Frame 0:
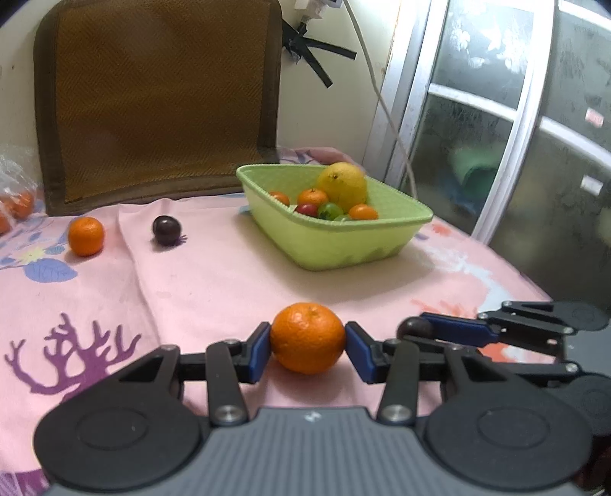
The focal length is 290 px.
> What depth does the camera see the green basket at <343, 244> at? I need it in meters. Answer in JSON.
{"value_m": 0.220}
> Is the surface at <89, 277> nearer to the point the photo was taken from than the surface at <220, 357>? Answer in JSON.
{"value": false}
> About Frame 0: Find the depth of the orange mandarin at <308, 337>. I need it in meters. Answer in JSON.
{"value_m": 0.130}
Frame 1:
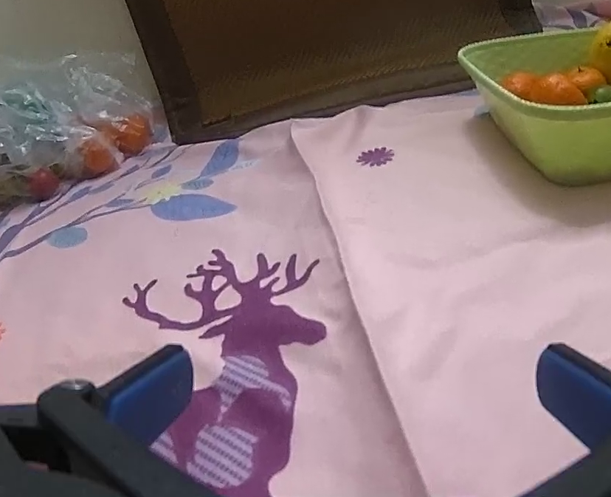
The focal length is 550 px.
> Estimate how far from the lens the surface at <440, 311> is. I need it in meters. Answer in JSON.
{"value_m": 0.222}
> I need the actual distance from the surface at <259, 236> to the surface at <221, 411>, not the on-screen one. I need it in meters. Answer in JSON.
{"value_m": 0.122}
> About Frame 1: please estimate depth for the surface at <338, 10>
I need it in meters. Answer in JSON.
{"value_m": 0.476}
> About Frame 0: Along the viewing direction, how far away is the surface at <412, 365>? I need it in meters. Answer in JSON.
{"value_m": 0.084}
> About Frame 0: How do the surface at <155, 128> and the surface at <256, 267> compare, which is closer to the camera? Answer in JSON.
{"value": "surface at <256, 267>"}
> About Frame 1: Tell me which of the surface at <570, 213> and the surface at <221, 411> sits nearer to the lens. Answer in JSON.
{"value": "surface at <221, 411>"}
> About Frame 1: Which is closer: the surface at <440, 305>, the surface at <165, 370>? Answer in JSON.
{"value": "surface at <165, 370>"}
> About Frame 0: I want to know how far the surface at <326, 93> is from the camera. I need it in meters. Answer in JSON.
{"value_m": 0.475}
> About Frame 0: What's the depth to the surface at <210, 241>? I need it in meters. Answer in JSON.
{"value_m": 0.246}
